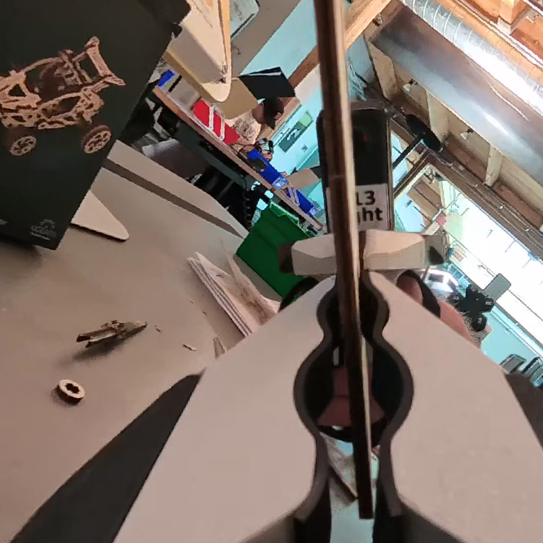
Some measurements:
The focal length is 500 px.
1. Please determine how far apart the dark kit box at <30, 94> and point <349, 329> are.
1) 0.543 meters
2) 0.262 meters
2
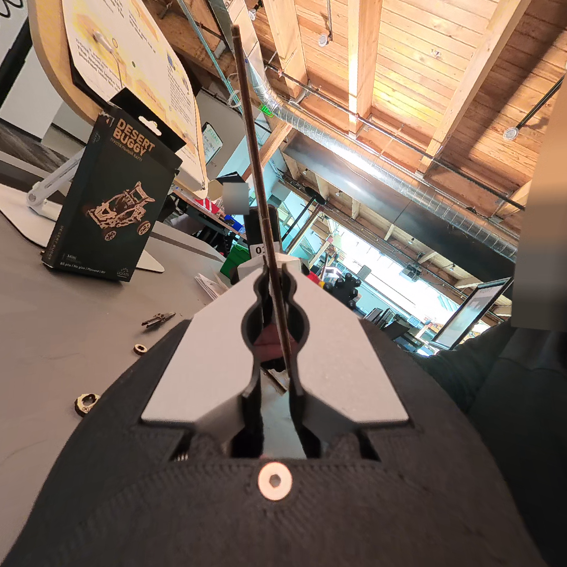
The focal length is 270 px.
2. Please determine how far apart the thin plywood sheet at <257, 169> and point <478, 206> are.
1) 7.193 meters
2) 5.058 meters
2
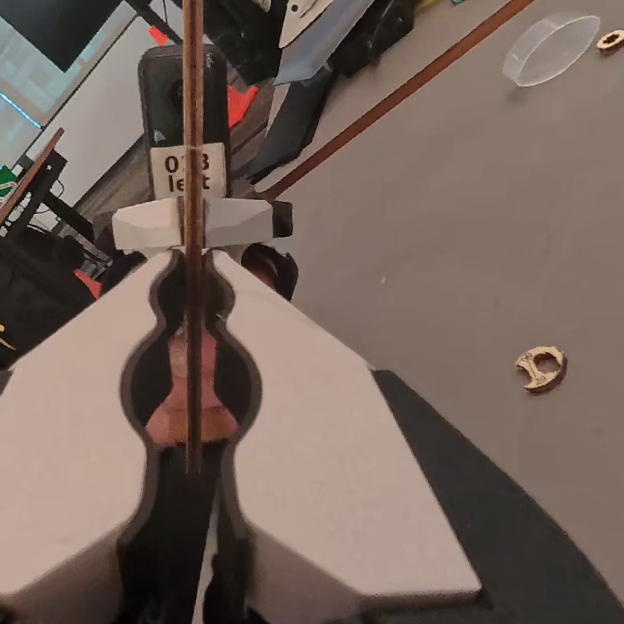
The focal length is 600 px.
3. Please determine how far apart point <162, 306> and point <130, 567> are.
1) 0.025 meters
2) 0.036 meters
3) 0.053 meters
3
